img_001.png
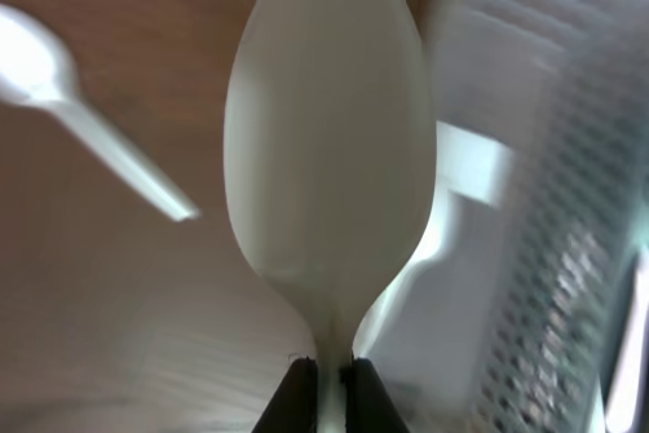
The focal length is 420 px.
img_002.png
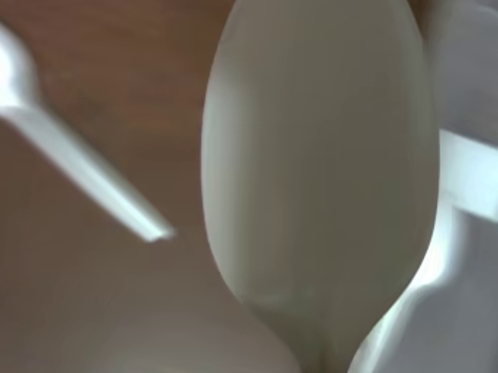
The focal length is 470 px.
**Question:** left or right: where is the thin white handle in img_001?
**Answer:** left

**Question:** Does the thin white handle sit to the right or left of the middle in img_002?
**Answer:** left

